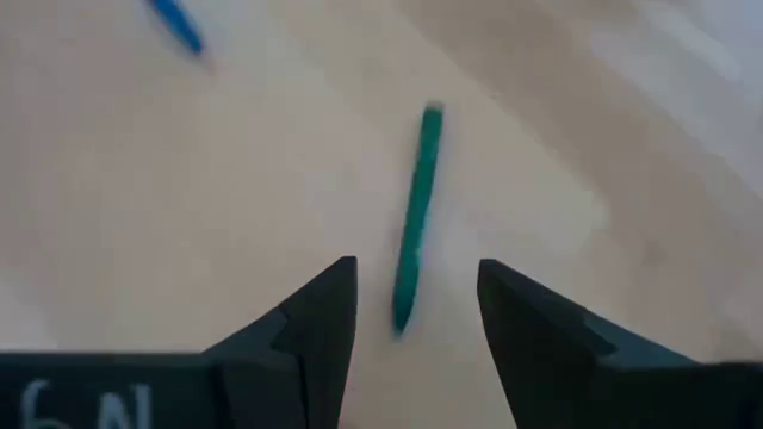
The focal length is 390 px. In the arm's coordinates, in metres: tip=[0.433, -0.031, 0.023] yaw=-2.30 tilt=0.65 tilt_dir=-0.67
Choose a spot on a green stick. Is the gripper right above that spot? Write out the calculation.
Green stick: pixel (413, 215)
Spot straight below the gripper: (412, 289)
Gap right in the image ≈ 0.001 m
Gap up in the image ≈ 0.029 m
Image right, in the arm's axes = (cos(yaw), sin(yaw)) = (cos(-2.30), sin(-2.30)) = (-0.666, -0.746)
Image up, in the arm's axes = (-sin(yaw), cos(yaw)) = (0.746, -0.666)
Move = gap right * image right + gap up * image up = 0.001 * (-0.666, -0.746) + 0.029 * (0.746, -0.666) = (0.021, -0.020) m
New position = tip + move = (0.433, -0.031) + (0.021, -0.020) = (0.454, -0.051) m
Distance to move = sqrt(0.021^2 + (-0.020)^2) = 0.029 m
Lined up (within 0.02 m)? 0.029 >= 0.02, so no
